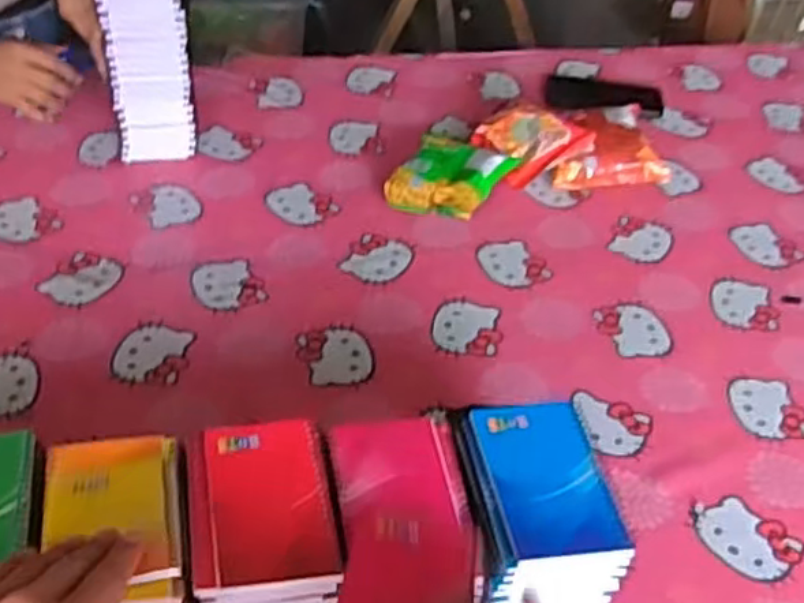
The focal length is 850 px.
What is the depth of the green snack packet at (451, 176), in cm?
103.9
